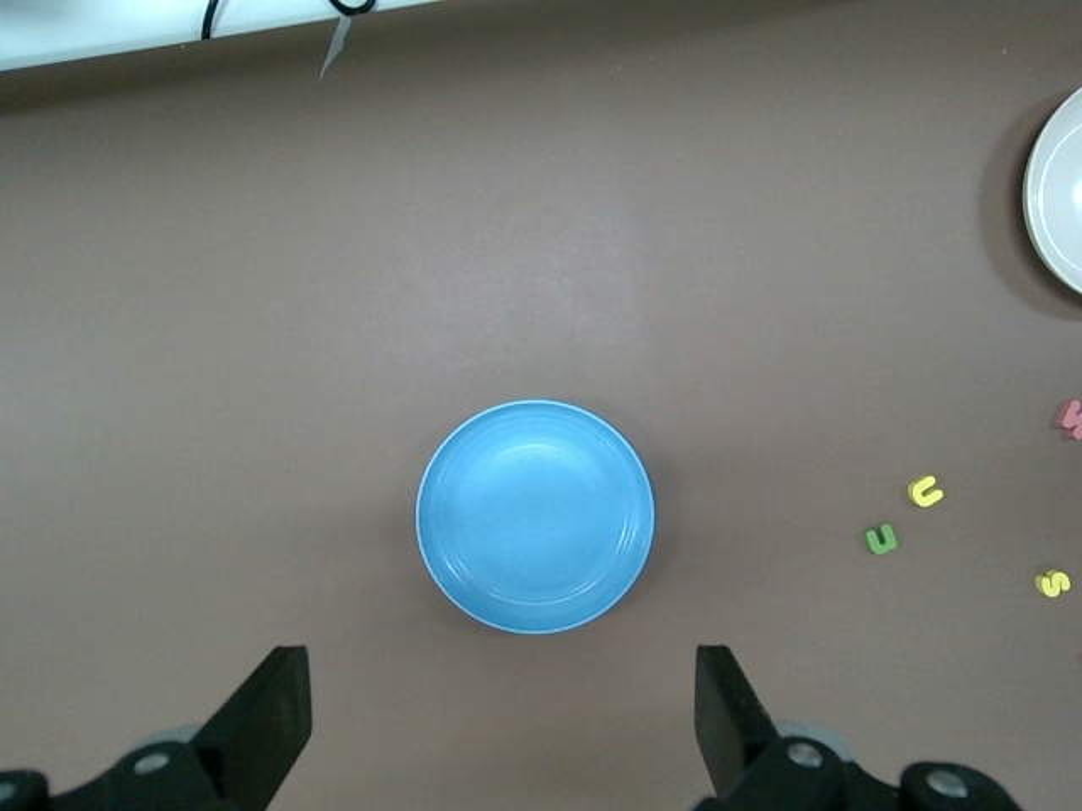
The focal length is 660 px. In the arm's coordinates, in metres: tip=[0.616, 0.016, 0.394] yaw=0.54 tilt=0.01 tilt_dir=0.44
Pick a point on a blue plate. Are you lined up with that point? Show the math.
Blue plate: at (533, 516)
Where the gripper would land: (531, 444)
Offset right in the picture ~ 0.001 m
Offset up in the picture ~ -0.062 m
Picture right, in the arm's axes = (cos(yaw), sin(yaw)) = (cos(0.54), sin(0.54)) = (0.858, 0.514)
Picture up, in the arm's axes = (-sin(yaw), cos(yaw)) = (-0.514, 0.858)
Move = offset right * picture right + offset up * picture up = 0.001 * (0.858, 0.514) + (-0.062) * (-0.514, 0.858) = (0.033, -0.053) m
Goal = tip + move = (0.616, 0.016) + (0.033, -0.053) = (0.649, -0.037) m
Distance to move = sqrt(0.033**2 + (-0.053)**2) = 0.062 m
Lined up (within 0.02 m)? 0.062 >= 0.02, so no
